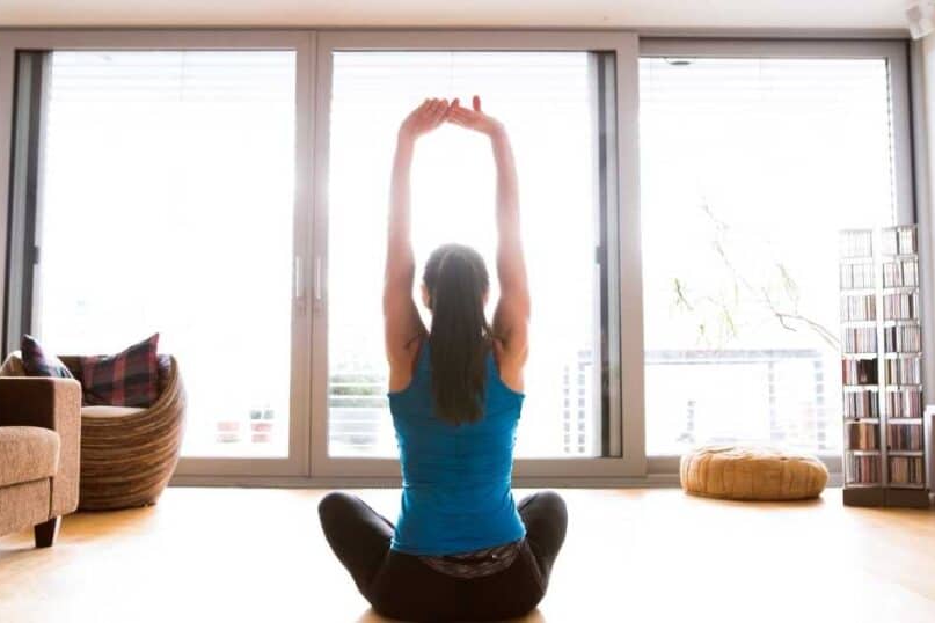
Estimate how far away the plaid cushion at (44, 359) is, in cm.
363.1
